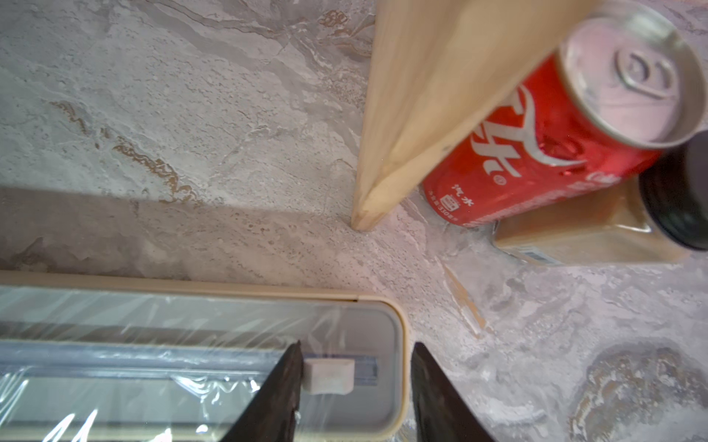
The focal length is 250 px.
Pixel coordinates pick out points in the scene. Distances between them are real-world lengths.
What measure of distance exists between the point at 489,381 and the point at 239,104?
0.845 ft

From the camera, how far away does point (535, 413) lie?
0.547 ft

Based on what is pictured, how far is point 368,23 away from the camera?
8.58 inches

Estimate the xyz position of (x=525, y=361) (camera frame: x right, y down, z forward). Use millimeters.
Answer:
(120, 95, 173)

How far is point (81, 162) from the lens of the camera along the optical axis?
0.166m

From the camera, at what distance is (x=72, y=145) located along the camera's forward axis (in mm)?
168

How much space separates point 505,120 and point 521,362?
6.32 inches

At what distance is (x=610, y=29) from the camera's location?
8.6 centimetres

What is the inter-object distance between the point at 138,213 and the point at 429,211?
0.202m

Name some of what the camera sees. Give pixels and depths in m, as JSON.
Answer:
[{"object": "bottle", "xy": [574, 233], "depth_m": 0.125}]

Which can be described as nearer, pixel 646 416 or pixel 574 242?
pixel 574 242

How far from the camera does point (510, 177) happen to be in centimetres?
11.0

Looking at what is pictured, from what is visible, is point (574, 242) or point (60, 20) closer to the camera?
point (574, 242)

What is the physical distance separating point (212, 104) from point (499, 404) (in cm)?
28.3

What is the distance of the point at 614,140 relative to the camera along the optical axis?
81 mm

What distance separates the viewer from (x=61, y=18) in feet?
0.608

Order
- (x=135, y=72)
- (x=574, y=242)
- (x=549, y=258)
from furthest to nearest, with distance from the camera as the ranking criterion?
(x=135, y=72)
(x=549, y=258)
(x=574, y=242)

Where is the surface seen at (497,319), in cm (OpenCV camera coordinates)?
(10.3, 6.8, 17.7)
